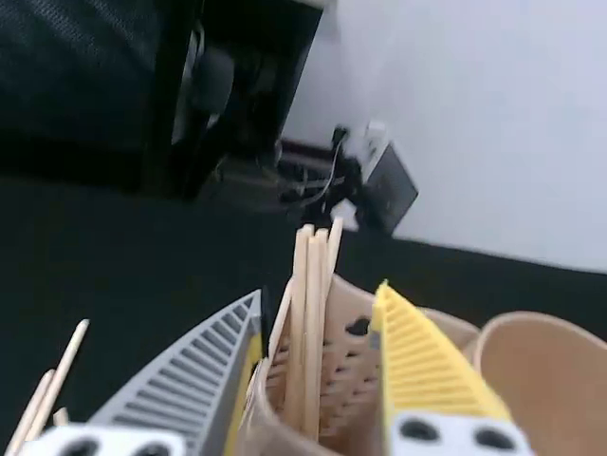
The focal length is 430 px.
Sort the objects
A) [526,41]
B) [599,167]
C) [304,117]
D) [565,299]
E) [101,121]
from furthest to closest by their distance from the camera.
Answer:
[304,117]
[526,41]
[599,167]
[101,121]
[565,299]

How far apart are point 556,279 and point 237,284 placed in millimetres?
396

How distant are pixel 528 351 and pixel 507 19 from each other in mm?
1142

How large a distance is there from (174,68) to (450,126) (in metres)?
0.913

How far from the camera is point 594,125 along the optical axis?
0.838 m

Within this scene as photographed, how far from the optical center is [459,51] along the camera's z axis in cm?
125.0

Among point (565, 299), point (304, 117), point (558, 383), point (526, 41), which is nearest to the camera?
point (558, 383)

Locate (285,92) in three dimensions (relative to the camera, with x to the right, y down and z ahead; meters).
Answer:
(-0.033, -0.518, 1.722)

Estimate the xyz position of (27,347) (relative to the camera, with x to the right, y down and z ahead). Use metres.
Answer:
(-0.175, 0.082, 0.285)

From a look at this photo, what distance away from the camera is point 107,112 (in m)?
0.615

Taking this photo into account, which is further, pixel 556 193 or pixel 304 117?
pixel 304 117

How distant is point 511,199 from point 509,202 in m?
0.010

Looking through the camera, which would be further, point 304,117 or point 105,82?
point 304,117

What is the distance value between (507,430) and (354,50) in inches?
69.08

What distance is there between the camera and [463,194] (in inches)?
45.88

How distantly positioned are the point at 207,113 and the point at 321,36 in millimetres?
996

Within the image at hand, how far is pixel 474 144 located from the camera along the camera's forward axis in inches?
45.27

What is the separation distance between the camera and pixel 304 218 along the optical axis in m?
1.683

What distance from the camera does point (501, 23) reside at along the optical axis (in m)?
1.104

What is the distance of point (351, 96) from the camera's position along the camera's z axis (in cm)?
178.6

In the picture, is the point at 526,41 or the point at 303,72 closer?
the point at 526,41

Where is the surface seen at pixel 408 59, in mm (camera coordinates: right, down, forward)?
(400, -566, 1504)

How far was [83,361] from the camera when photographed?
28.9 centimetres
